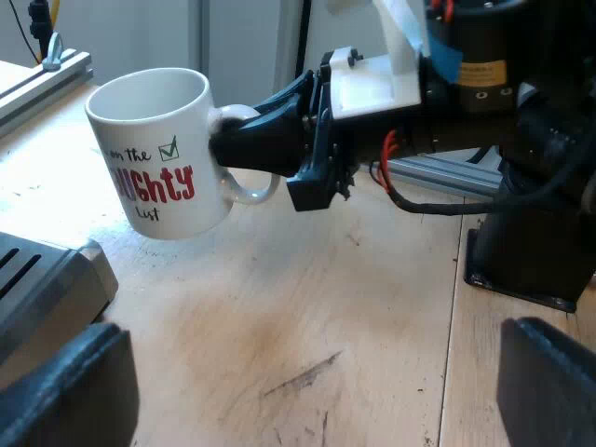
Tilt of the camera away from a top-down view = 52 degrees
